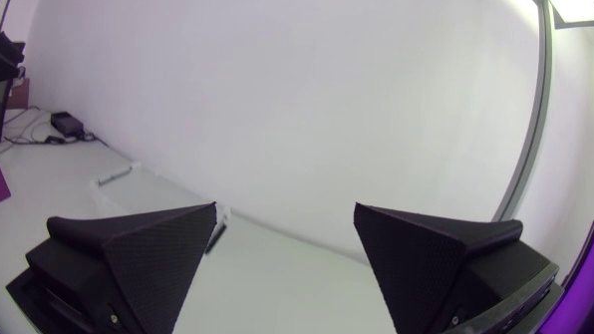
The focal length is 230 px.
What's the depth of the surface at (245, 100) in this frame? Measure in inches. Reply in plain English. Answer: Estimated at 26.2 inches.
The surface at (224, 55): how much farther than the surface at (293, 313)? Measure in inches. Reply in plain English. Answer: The surface at (224, 55) is 6.5 inches farther back.
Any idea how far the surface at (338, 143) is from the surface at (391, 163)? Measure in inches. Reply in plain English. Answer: Roughly 7.2 inches in a straight line.
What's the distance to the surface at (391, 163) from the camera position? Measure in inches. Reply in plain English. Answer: Close to 26.6 inches.
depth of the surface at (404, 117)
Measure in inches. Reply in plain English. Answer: Close to 24.8 inches.
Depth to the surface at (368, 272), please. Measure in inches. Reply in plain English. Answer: It's 27.4 inches away.
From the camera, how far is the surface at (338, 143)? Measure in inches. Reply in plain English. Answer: I'd say 26.6 inches.
